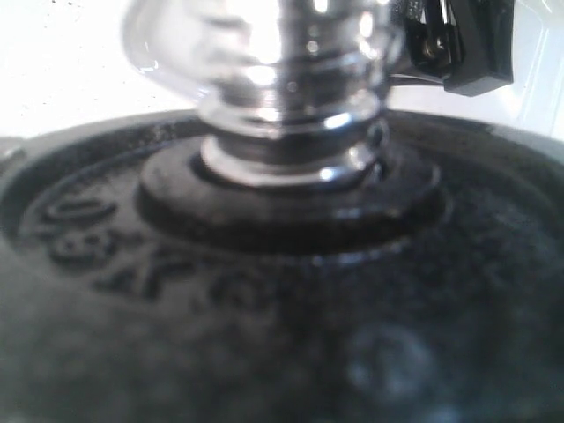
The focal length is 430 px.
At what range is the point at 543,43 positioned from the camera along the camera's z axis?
309 mm

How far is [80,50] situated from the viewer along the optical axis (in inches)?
9.20

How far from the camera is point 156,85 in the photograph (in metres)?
0.24

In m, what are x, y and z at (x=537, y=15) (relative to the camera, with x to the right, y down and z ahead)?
(0.183, -0.126, 0.312)

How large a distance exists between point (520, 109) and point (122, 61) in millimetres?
254

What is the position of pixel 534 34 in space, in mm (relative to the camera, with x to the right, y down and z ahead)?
(179, -111, 309)

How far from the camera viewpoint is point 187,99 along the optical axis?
0.792 ft

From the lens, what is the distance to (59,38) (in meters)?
0.23

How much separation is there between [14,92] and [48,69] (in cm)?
2.0

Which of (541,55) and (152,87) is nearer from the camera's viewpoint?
(152,87)

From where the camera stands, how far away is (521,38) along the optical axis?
1.004ft

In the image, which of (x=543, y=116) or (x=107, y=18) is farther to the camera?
(x=543, y=116)

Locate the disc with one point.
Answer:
(264, 317)

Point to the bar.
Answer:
(291,87)

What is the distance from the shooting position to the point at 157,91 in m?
0.24

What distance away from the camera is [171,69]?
0.794 feet

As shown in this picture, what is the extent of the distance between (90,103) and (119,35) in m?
0.04

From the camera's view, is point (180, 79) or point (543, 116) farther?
point (543, 116)

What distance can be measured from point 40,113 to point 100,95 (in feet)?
0.10
